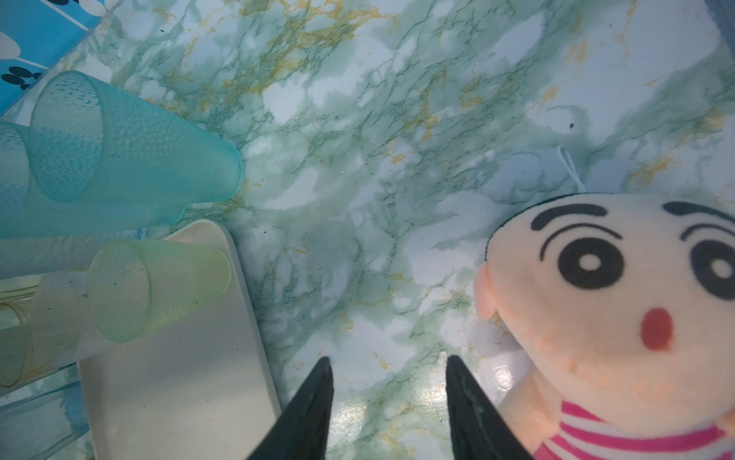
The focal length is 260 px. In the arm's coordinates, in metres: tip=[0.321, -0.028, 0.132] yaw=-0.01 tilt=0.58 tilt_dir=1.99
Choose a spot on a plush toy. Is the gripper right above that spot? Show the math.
Plush toy: at (606, 280)
Where the gripper would land: (424, 295)
Offset right in the picture ≈ 0.085 m
Offset up in the picture ≈ 0.029 m
Picture right, in the arm's axes = (cos(yaw), sin(yaw)) = (cos(-0.01), sin(-0.01)) = (1.000, -0.010)
Picture up, in the arm's axes = (-sin(yaw), cos(yaw)) = (0.010, 1.000)
Move = offset right × picture right + offset up × picture up = 0.085 × (1.000, -0.010) + 0.029 × (0.010, 1.000) = (0.085, 0.028) m
Goal = tip + move = (0.321, -0.028) + (0.085, 0.028) = (0.406, 0.000) m
Distance to move = √(0.085² + 0.028²) = 0.089 m
Lined up (within 0.02 m)? 0.089 ≥ 0.02, so no
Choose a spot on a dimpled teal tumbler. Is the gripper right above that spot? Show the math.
Dimpled teal tumbler: at (113, 150)
Where the gripper would land: (424, 295)
Offset right in the picture ≈ -0.179 m
Offset up in the picture ≈ 0.096 m
Picture right, in the arm's axes = (cos(yaw), sin(yaw)) = (cos(-0.01), sin(-0.01)) = (1.000, -0.010)
Picture up, in the arm's axes = (-sin(yaw), cos(yaw)) = (0.010, 1.000)
Move = offset right × picture right + offset up × picture up = -0.179 × (1.000, -0.010) + 0.096 × (0.010, 1.000) = (-0.178, 0.098) m
Goal = tip + move = (0.321, -0.028) + (-0.178, 0.098) = (0.143, 0.070) m
Distance to move = √((-0.178)² + 0.098²) = 0.203 m
Lined up (within 0.02 m)? 0.203 ≥ 0.02, so no
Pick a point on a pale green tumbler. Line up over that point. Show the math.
Pale green tumbler: at (151, 280)
Where the gripper would land: (424, 295)
Offset right in the picture ≈ -0.189 m
Offset up in the picture ≈ 0.017 m
Picture right, in the arm's axes = (cos(yaw), sin(yaw)) = (cos(-0.01), sin(-0.01)) = (1.000, -0.010)
Picture up, in the arm's axes = (-sin(yaw), cos(yaw)) = (0.010, 1.000)
Move = offset right × picture right + offset up × picture up = -0.189 × (1.000, -0.010) + 0.017 × (0.010, 1.000) = (-0.189, 0.019) m
Goal = tip + move = (0.321, -0.028) + (-0.189, 0.019) = (0.132, -0.009) m
Distance to move = √((-0.189)² + 0.019²) = 0.190 m
Lined up before the move (within 0.02 m)? 0.190 ≥ 0.02, so no
